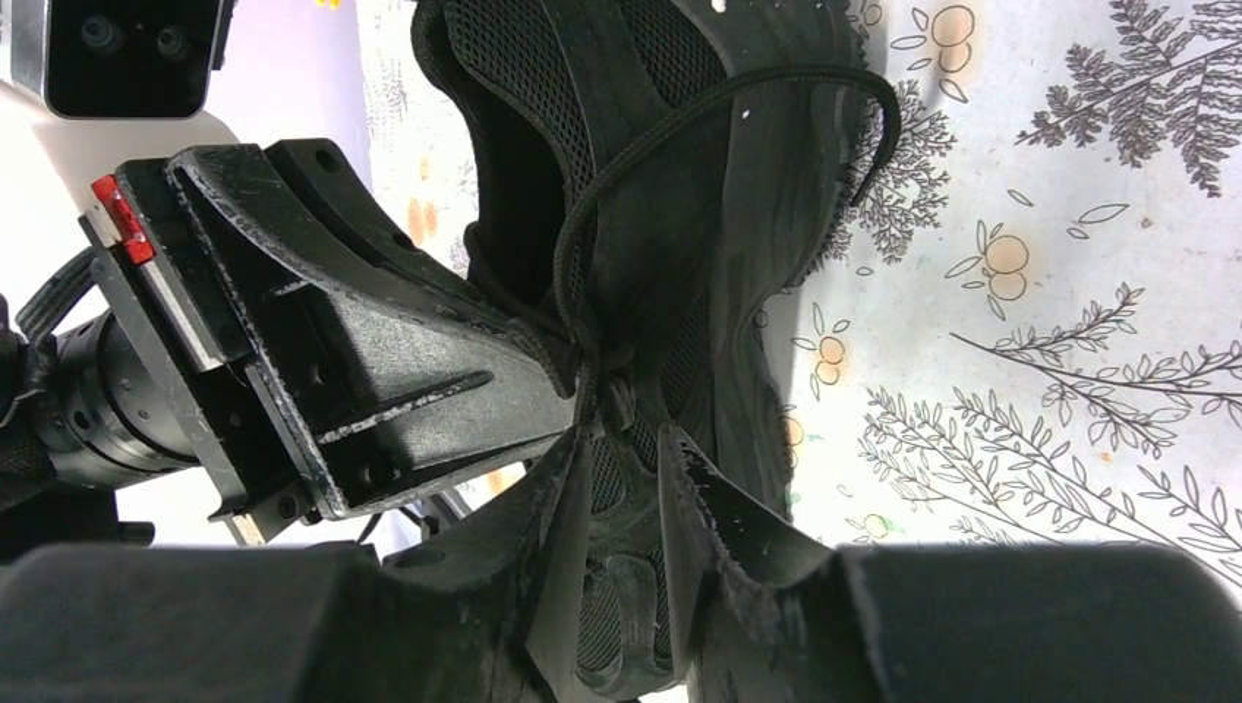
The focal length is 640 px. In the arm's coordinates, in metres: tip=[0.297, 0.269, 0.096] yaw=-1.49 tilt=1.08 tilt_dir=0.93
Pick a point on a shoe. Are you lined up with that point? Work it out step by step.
Shoe: pixel (665, 113)
Where the gripper would land if lowered straight down: (860, 373)
Error right in the image: about -0.012 m
Error up in the image: about 0.074 m
Image right, in the arm's axes = (cos(yaw), sin(yaw)) = (cos(-1.49), sin(-1.49)) = (0.081, -0.997)
Image up, in the arm's axes = (-sin(yaw), cos(yaw)) = (0.997, 0.081)
Move = error right * image right + error up * image up = -0.012 * (0.081, -0.997) + 0.074 * (0.997, 0.081) = (0.073, 0.018) m
Goal = tip + move = (0.297, 0.269) + (0.073, 0.018) = (0.370, 0.287) m
Length of the move = sqrt(0.073^2 + 0.018^2) = 0.075 m
Lined up (within 0.02 m)? 0.075 >= 0.02, so no
